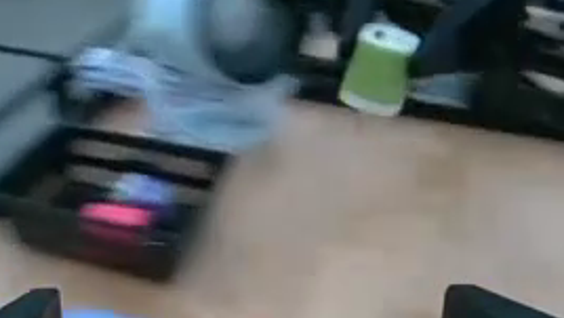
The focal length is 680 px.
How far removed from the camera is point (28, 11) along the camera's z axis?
3.442 m

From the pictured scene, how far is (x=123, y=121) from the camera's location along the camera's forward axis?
2.112 feet

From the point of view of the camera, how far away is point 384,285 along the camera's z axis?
47.7 cm

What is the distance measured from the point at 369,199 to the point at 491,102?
196 mm

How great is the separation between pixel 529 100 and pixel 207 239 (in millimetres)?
361

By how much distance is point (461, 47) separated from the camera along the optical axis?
0.343m

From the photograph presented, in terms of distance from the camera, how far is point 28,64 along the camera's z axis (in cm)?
287.6

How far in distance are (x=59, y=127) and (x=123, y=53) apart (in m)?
0.172

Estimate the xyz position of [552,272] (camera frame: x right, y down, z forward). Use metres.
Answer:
(0.187, 0.081, 0.504)

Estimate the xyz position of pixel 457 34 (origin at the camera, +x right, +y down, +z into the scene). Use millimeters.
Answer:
(80, -58, 337)

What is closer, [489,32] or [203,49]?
[489,32]

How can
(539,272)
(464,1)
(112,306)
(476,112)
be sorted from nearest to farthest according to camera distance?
1. (464,1)
2. (112,306)
3. (539,272)
4. (476,112)

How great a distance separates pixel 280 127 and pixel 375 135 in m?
0.089

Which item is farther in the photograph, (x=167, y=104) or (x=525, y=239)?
(x=167, y=104)

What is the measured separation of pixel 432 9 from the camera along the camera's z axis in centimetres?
38.4

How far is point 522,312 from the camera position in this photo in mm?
98

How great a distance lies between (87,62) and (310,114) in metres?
0.227

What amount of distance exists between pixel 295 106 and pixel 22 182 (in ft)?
0.999

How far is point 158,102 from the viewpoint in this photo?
59.2cm

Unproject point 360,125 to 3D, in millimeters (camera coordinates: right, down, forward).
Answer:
(73, -32, 676)

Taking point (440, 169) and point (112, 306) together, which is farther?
point (440, 169)

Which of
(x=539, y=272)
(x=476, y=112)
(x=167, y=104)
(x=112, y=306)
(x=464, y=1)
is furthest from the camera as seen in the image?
(x=476, y=112)

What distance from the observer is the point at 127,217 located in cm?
45.9
